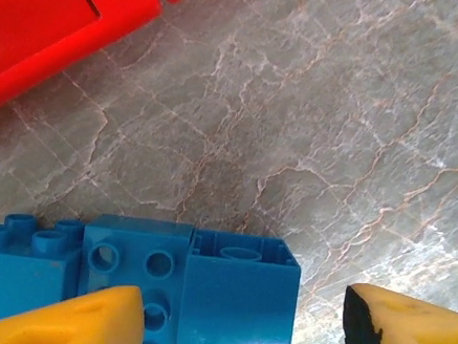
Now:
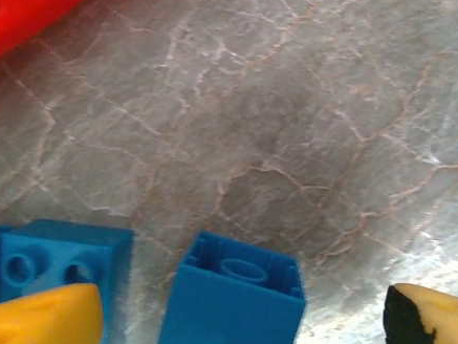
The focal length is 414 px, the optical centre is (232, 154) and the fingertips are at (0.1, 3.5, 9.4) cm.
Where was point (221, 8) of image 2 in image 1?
[265, 27]
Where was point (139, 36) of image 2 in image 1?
[191, 47]
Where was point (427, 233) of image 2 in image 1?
[433, 226]
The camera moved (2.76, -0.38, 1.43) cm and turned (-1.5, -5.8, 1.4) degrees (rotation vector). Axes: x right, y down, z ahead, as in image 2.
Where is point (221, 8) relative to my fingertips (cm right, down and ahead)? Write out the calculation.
Match in image 1: (265, 27)
Lens distortion: small
With the camera's turn undone = (265, 27) rotated by (1.5, 5.8, -1.4) degrees = (305, 12)
Shift in x = 305 - 221 = 84 px
Pixels from centre = 305 - 232 = 73 px
Depth = (focal length × move right - pixels from centre × move ahead) / shift = (414 × 2.76 - 73 × 1.43) / 84 = (1142.64 - 104.39) / 84 = 1038.25 / 84 = 12.4 cm
Right of the camera = (x - centre x) × depth / focal length = (221 - 232) × 12.4 / 414 = -0.3 cm
Down from the camera = (y - centre y) × depth / focal length = (8 - 154) × 12.4 / 414 = -4.4 cm
Offset = (right, down, depth) - fingertips = (-0.3, -4.4, 12.4) - (0.1, 3.5, 9.4) = (-0.4, -7.9, 3.0) cm
If I closed now, would that point be between the fingertips? no
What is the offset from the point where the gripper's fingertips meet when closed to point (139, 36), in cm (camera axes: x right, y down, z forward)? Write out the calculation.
Match in image 1: (191, 47)
Lens distortion: small
With the camera's turn undone = (191, 47) rotated by (1.5, 5.8, -1.4) degrees = (230, 36)
Shift in x = 230 - 139 = 91 px
Pixels from centre = 230 - 232 = -2 px
Depth = (focal length × move right - pixels from centre × move ahead) / shift = (414 × 2.76 - (-2) × 1.43) / 91 = (1142.64 - (-2.86)) / 91 = 1145.5 / 91 = 12.6 cm
Right of the camera = (x - centre x) × depth / focal length = (139 - 232) × 12.6 / 414 = -2.8 cm
Down from the camera = (y - centre y) × depth / focal length = (36 - 154) × 12.6 / 414 = -3.6 cm
Offset = (right, down, depth) - fingertips = (-2.8, -3.6, 12.6) - (0.1, 3.5, 9.4) = (-2.9, -7.1, 3.2) cm
If I closed now, would that point be between the fingertips? no
